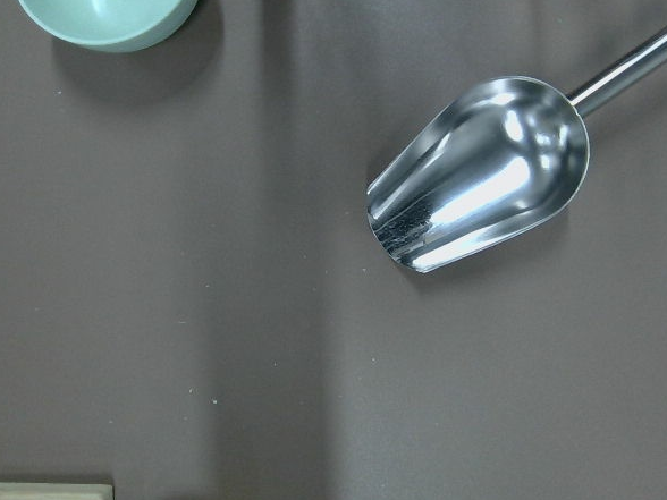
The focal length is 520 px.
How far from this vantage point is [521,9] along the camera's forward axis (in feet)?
1.21

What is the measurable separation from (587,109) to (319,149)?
0.583 ft

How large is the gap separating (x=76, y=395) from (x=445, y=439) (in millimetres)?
266

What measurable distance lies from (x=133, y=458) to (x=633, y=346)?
357 millimetres

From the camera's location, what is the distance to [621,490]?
13.72 inches

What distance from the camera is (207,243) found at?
382 mm

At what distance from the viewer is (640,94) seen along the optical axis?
14.11 inches

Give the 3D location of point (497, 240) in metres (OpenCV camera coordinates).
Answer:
(0.108, -0.006, 0.347)

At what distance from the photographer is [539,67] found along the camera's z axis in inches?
14.42

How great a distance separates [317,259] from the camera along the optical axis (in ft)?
1.23

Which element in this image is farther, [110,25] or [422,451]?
[110,25]

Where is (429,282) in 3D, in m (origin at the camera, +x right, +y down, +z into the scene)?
(0.067, 0.023, 0.366)

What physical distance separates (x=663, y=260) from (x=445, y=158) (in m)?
0.16

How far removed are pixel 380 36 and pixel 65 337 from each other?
12.57 inches

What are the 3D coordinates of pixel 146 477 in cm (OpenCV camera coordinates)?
(-13.3, 16.3, 37.8)

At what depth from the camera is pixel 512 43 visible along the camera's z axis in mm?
368

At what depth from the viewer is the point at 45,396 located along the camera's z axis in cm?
38.8

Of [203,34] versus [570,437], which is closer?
[570,437]

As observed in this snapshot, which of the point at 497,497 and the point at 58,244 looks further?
the point at 58,244

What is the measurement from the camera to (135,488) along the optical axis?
0.38 metres

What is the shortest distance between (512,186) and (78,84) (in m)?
0.33
